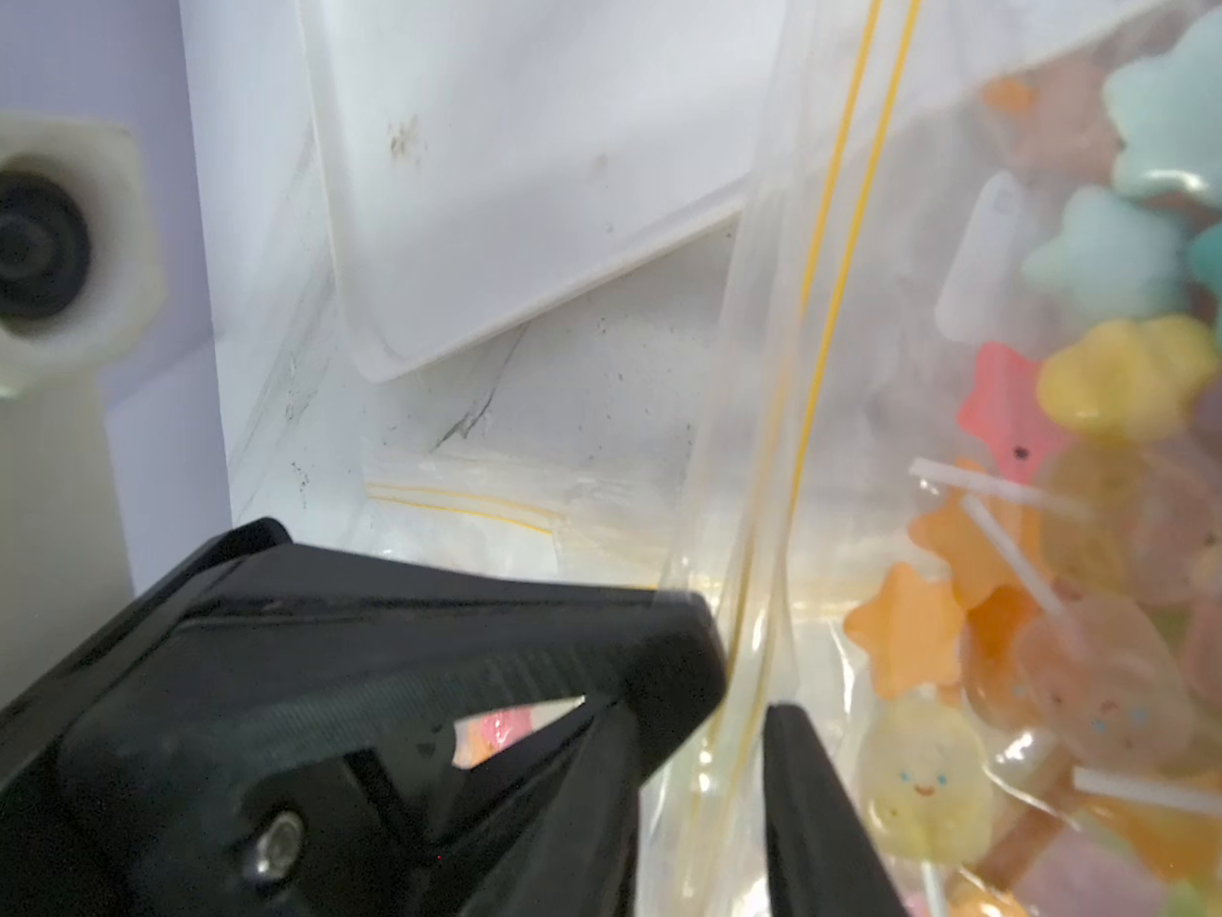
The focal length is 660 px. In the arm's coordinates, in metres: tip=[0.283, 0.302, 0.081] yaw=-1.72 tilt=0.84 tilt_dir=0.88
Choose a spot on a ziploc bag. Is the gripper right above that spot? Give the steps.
Ziploc bag: at (1100, 337)
Going straight down, the gripper lands at: (867, 634)
Error right in the image ≈ 0.037 m
Error up in the image ≈ 0.055 m
Image right, in the arm's axes = (cos(yaw), sin(yaw)) = (cos(-1.72), sin(-1.72)) = (-0.149, -0.989)
Image up, in the arm's axes = (-sin(yaw), cos(yaw)) = (0.989, -0.149)
Move = error right × image right + error up × image up = 0.037 × (-0.149, -0.989) + 0.055 × (0.989, -0.149) = (0.049, -0.045) m
Target = tip + move = (0.283, 0.302) + (0.049, -0.045) = (0.332, 0.257) m
Length of the move = √(0.049² + (-0.045)²) = 0.067 m
Lined up (within 0.02 m)? 0.067 ≥ 0.02, so no
